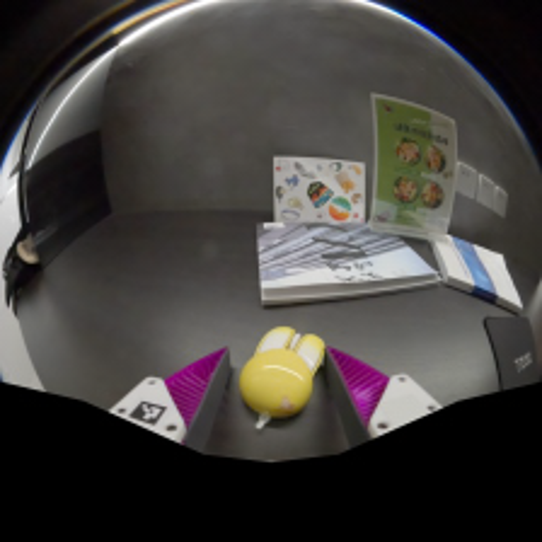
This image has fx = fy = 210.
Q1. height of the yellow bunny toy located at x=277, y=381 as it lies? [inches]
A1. 2

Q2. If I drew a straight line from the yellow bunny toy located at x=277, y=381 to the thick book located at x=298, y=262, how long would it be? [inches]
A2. 8

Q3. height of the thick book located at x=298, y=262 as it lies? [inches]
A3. 1

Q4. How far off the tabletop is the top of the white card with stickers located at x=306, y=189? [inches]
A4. 5

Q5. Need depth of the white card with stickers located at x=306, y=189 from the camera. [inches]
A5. 17

